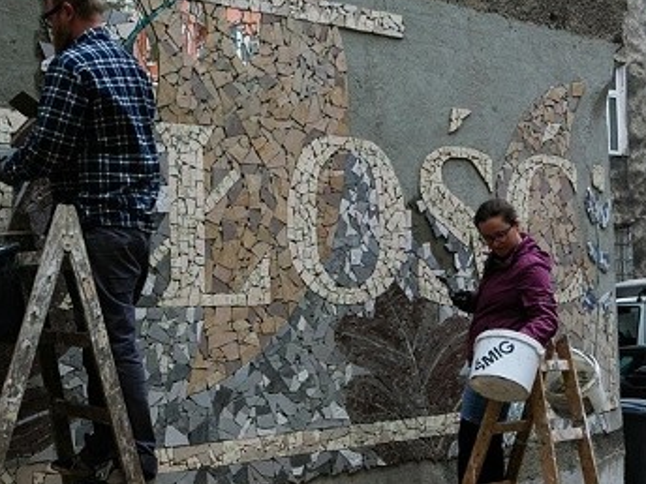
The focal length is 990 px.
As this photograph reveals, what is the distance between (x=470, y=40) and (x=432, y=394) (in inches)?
80.8

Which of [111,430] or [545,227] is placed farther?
[545,227]

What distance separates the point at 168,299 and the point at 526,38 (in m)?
3.12

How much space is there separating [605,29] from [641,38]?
72.3ft

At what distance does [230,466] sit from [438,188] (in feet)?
6.69

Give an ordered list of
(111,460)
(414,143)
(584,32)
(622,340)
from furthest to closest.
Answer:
(622,340)
(584,32)
(414,143)
(111,460)

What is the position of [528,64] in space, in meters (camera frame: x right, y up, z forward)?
(1.20, 1.06, 6.35)

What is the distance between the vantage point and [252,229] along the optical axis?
4.73 m

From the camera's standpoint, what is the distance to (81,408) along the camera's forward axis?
3364mm

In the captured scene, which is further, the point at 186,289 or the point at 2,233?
the point at 186,289

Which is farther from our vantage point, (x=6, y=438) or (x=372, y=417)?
(x=372, y=417)

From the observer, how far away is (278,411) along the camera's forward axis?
4.76m

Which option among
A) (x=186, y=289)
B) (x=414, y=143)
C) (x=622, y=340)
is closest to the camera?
(x=186, y=289)

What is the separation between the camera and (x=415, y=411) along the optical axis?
5435 mm

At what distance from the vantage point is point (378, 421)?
5233 millimetres

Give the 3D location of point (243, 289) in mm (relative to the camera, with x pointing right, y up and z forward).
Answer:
(-382, -227, 4666)

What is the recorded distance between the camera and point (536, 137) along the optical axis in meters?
6.36

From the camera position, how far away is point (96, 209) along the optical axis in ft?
11.5

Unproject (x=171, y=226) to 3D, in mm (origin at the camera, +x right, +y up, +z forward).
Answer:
(-681, 73, 4398)

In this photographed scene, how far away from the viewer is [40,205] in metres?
3.96

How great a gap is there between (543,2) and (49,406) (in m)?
4.24

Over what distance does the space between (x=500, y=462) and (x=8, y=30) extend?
3285 millimetres

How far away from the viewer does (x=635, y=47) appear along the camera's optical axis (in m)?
27.5
